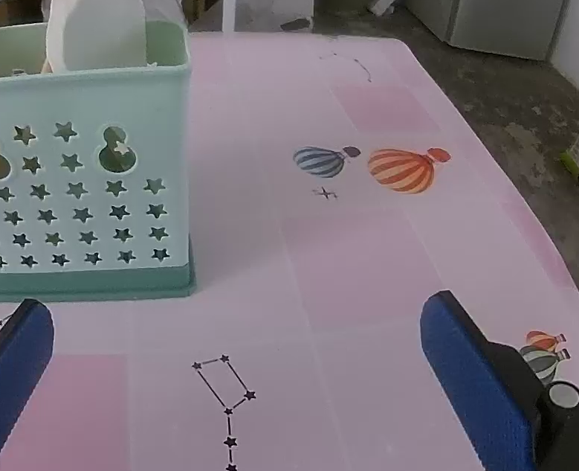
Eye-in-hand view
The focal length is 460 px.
How far does point (x=233, y=262) lie from the point of view of this shot (centimetres)? Leave out the unit.
Answer:
28.6
Give the depth of point (x=200, y=269) relative to the camera. Answer in centimetres. Leave out the unit.
Answer:
27.8
How far does the camera sit from point (x=245, y=189) (centimetres)? Leave out the unit.
Answer:
33.6
Is point (x=155, y=210) or point (x=10, y=393) the nearer one?
Answer:
point (x=10, y=393)
How far are point (x=484, y=413) and point (x=233, y=262) from each other (centimetres)? Leave out the unit.
Answer:
21.9
